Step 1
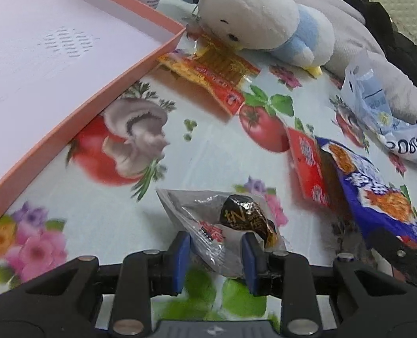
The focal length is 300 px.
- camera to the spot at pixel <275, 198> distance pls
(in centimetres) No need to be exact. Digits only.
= 26
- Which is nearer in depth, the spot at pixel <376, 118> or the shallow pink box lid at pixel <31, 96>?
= shallow pink box lid at pixel <31, 96>
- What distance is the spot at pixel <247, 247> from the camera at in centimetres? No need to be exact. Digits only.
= 12
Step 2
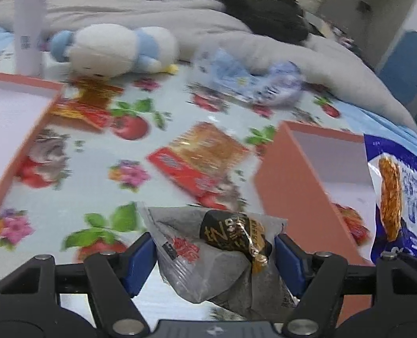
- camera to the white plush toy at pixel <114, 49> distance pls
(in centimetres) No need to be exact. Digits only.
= 48
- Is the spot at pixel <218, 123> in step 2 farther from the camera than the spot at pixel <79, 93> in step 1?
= Yes
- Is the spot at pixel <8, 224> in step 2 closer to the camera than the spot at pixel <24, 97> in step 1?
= No
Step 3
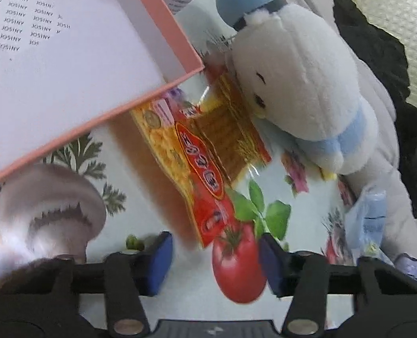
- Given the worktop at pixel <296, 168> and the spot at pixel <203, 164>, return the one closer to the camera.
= spot at pixel <203, 164>
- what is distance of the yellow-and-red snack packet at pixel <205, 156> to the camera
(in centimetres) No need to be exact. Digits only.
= 21
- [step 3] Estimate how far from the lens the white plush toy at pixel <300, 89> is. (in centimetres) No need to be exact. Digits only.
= 22
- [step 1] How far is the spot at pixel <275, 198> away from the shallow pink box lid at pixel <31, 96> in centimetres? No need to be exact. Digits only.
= 23
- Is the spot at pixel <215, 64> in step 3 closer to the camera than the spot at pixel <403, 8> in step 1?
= Yes
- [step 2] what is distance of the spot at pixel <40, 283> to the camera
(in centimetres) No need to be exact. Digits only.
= 7
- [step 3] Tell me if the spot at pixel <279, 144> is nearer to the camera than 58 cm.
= Yes
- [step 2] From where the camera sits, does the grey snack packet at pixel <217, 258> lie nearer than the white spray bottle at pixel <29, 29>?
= Yes
